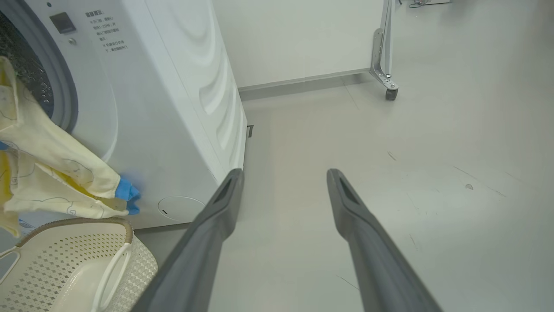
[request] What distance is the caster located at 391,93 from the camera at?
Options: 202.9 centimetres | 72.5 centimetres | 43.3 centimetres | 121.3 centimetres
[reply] 72.5 centimetres
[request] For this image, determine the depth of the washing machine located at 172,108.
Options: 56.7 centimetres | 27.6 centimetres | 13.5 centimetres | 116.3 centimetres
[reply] 27.6 centimetres
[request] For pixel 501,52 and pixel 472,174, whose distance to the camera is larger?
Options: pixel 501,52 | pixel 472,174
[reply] pixel 501,52
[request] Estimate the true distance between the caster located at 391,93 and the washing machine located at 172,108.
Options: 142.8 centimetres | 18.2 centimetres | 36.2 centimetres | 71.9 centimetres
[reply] 71.9 centimetres
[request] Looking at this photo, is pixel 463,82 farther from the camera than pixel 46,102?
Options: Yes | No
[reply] Yes
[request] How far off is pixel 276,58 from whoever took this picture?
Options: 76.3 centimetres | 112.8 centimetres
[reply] 76.3 centimetres
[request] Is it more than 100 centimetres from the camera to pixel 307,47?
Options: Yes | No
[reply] No
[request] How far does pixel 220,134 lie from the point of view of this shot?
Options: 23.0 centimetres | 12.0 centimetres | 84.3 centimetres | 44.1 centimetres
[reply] 44.1 centimetres
